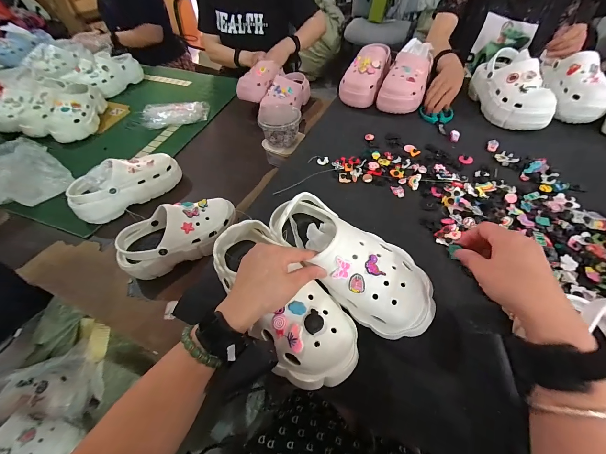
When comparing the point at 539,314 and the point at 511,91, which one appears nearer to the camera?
the point at 539,314

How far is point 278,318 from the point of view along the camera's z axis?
13.23 inches

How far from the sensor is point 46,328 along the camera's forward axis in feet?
2.155

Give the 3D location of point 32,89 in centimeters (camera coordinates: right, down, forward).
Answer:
(-97.1, -49.4, 96.1)

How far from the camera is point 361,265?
1.174ft

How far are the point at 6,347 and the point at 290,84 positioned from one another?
1092 millimetres

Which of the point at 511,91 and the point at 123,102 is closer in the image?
the point at 511,91

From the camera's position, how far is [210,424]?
2.460 ft

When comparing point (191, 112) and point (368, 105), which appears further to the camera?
point (191, 112)

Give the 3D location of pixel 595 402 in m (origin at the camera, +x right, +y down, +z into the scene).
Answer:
(0.227, 0.136, 0.208)

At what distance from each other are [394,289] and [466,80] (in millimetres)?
770

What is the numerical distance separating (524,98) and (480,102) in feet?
0.365

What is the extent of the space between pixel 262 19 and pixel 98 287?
1.094 m

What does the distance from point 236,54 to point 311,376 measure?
117.7 cm

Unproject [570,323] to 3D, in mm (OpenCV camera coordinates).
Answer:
(229, 83, 230)

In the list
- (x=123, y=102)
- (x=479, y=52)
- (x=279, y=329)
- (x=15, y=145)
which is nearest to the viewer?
(x=279, y=329)

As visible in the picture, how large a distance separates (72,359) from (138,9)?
147.3cm

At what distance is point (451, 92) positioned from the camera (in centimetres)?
69.6

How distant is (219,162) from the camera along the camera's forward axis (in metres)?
0.814

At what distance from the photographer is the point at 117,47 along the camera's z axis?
1.271m

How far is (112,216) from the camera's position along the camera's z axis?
671mm

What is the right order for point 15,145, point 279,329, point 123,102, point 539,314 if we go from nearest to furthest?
point 539,314
point 279,329
point 15,145
point 123,102

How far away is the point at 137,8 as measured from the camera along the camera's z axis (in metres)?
1.241
